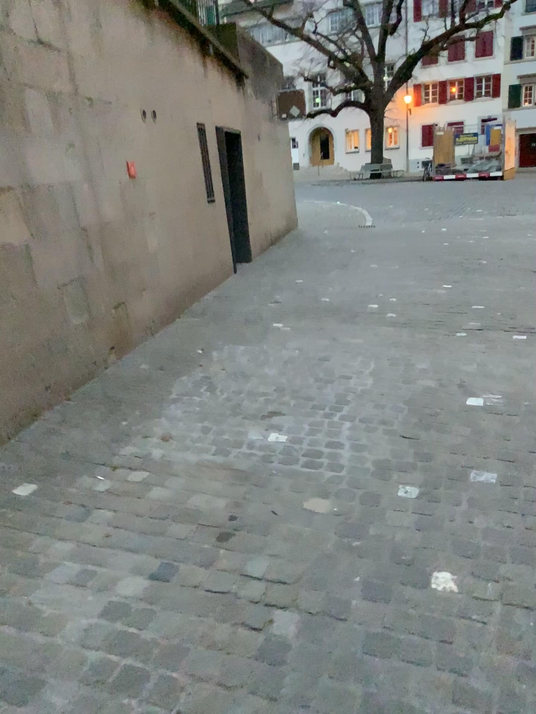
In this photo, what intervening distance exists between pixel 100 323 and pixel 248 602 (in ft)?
8.97

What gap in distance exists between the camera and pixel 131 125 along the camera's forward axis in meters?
4.91

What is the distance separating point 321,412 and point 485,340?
1793mm

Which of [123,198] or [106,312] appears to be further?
[123,198]

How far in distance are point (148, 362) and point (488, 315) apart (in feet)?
9.37

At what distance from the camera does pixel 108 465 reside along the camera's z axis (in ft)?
9.10

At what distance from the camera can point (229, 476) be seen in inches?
104

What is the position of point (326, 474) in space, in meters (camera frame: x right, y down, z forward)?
(0.27, 0.56, 2.64)

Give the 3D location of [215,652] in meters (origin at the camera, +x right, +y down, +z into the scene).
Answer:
(-0.15, 0.87, 1.68)

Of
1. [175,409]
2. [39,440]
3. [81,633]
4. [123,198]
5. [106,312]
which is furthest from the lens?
[123,198]

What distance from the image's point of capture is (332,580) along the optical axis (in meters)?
1.97

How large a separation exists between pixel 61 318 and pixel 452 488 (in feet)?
8.20

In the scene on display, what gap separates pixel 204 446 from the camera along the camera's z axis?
2949 millimetres

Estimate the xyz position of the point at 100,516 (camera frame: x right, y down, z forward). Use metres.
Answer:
(-0.67, 0.67, 2.37)

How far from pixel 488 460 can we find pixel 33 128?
308 cm

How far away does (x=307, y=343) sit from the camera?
4.53 metres

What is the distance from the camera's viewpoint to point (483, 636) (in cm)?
172

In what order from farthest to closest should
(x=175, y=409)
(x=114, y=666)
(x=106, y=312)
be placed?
1. (x=106, y=312)
2. (x=175, y=409)
3. (x=114, y=666)

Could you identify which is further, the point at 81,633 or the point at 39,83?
the point at 39,83

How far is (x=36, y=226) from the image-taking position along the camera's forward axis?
343 cm

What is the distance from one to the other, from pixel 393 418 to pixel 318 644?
5.44ft

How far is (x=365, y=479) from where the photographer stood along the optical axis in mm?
2586

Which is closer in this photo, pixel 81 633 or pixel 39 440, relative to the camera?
pixel 81 633
